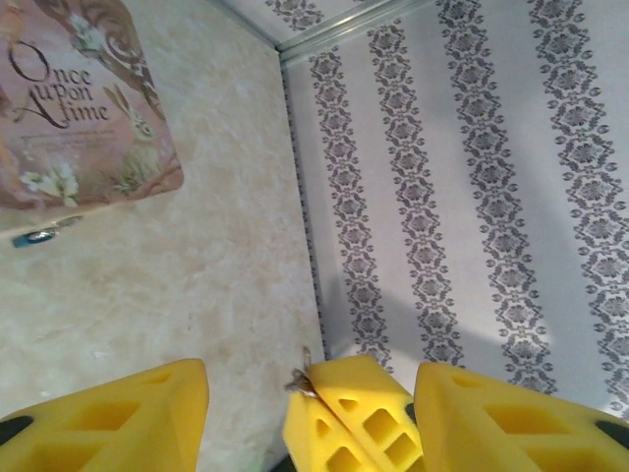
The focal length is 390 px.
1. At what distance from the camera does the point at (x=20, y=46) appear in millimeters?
Roughly 262 millimetres.
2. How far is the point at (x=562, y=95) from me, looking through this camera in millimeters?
It's about 609 millimetres away.
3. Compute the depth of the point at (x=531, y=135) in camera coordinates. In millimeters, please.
631 millimetres, roughly.
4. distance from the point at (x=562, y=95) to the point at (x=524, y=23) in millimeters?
About 139 millimetres.
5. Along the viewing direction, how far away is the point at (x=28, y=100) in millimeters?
That's 261 millimetres.
